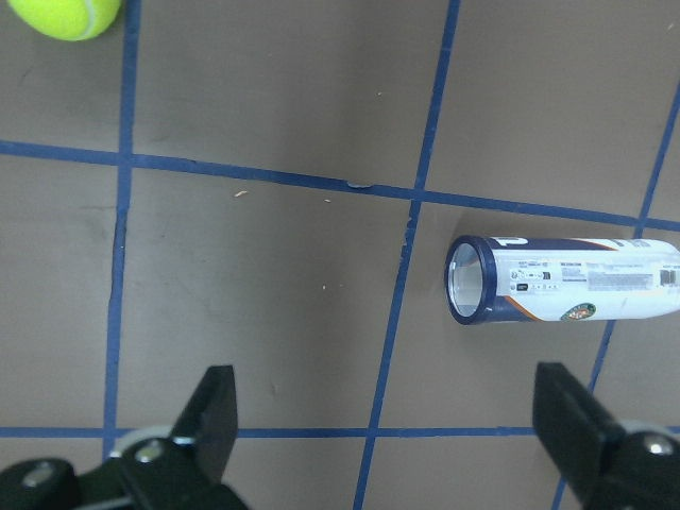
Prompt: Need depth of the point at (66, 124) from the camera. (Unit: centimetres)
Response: around 36.3 cm

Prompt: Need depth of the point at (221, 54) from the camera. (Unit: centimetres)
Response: around 37.4 cm

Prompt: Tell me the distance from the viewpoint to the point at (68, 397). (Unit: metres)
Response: around 0.415 m

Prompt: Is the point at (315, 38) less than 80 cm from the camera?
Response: yes

